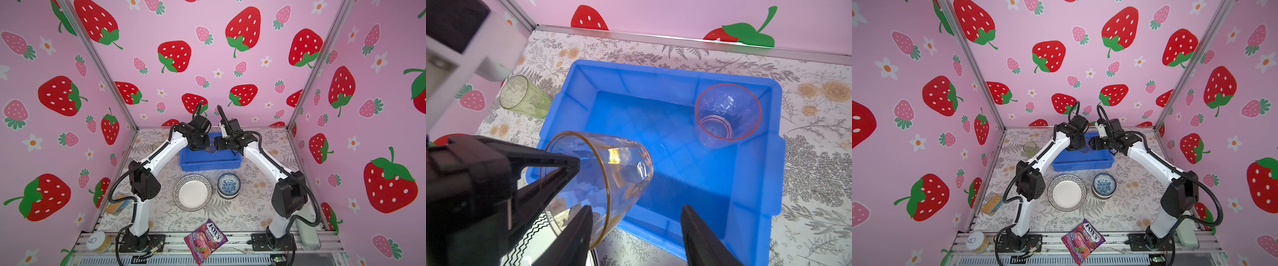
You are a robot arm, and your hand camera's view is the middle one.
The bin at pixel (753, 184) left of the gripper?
no
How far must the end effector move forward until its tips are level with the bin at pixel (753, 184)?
8.4 centimeters
